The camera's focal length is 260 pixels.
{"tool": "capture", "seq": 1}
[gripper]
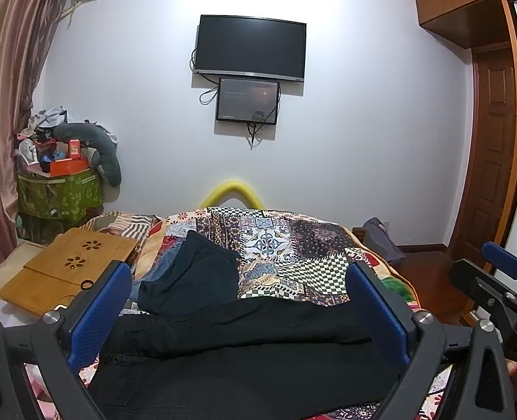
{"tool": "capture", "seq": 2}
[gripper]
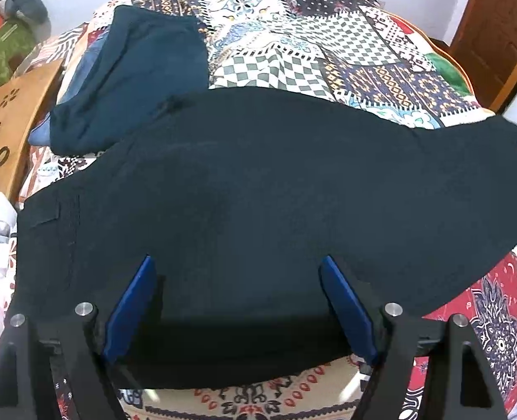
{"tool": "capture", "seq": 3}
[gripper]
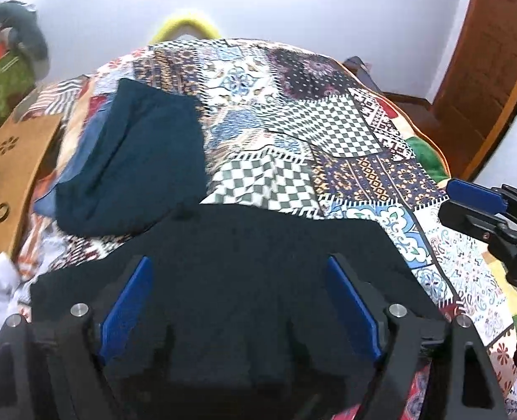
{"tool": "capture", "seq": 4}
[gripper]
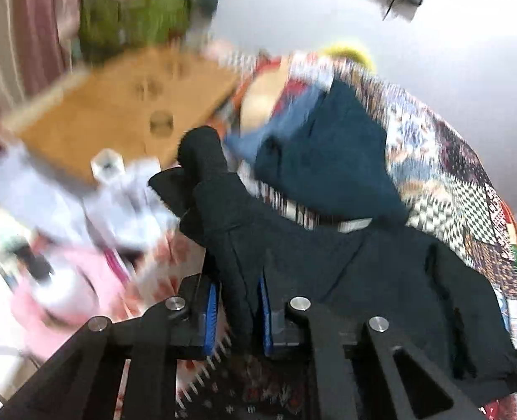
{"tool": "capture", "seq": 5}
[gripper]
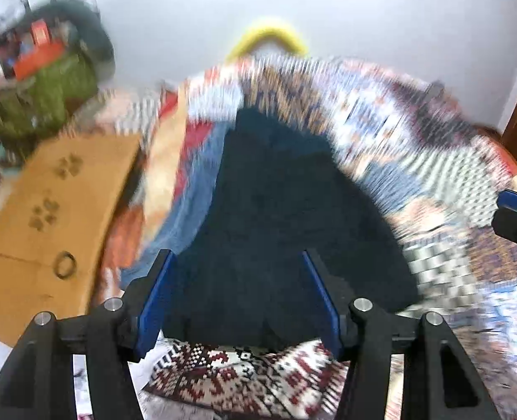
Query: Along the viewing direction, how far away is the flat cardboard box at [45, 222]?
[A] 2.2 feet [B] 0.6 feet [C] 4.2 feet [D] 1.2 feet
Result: D
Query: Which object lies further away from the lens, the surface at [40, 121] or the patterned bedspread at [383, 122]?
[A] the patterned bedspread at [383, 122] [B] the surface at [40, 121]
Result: B
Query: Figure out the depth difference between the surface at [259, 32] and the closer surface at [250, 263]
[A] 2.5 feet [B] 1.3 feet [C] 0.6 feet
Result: A
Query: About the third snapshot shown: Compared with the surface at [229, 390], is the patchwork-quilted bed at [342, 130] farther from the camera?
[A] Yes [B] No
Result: A
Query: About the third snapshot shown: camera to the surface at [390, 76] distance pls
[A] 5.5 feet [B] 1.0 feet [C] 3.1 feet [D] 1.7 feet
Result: A
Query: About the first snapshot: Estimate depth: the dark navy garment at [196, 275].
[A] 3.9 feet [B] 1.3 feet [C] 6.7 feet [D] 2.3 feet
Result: D
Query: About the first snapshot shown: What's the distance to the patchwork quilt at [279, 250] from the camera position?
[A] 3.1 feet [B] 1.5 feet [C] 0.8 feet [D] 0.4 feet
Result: A
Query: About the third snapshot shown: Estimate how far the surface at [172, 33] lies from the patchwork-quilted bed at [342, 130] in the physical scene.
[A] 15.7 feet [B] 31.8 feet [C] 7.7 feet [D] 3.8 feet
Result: D
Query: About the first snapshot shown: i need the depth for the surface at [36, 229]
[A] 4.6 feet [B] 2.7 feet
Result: A
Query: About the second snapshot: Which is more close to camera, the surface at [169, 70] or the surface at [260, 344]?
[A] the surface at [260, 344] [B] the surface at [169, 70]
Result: A
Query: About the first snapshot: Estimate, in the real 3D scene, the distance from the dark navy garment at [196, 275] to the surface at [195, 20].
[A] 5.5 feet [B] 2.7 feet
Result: A
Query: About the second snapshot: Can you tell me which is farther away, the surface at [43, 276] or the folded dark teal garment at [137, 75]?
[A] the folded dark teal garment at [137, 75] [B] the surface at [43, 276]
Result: A
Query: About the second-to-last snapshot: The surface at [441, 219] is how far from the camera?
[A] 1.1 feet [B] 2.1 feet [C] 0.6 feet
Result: A
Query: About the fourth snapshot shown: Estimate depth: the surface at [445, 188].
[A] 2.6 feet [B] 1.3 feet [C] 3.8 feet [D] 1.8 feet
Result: B
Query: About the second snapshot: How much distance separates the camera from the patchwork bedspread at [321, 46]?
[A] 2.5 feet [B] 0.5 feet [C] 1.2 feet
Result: C
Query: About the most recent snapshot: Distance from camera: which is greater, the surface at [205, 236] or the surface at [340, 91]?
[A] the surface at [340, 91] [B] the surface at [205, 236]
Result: A
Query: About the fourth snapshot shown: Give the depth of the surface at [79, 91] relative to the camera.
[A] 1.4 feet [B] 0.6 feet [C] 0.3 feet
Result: A
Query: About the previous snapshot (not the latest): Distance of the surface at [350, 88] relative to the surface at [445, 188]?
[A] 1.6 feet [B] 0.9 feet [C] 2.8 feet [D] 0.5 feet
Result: B
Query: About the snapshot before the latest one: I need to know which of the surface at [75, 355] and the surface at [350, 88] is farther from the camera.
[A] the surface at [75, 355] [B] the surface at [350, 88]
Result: B
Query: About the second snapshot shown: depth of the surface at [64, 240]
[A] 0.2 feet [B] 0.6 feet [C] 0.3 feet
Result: B
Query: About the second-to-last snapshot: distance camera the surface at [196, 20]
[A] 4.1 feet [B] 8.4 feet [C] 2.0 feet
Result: A
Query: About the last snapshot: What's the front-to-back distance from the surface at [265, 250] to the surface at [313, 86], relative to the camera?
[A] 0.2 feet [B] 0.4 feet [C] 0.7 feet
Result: C
